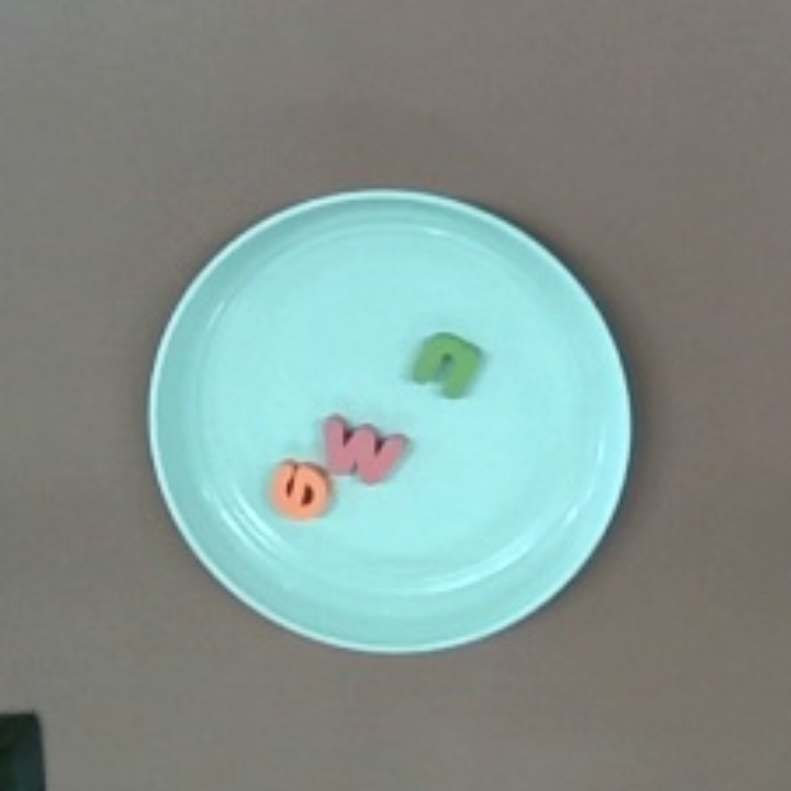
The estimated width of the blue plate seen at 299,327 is 0.197m.
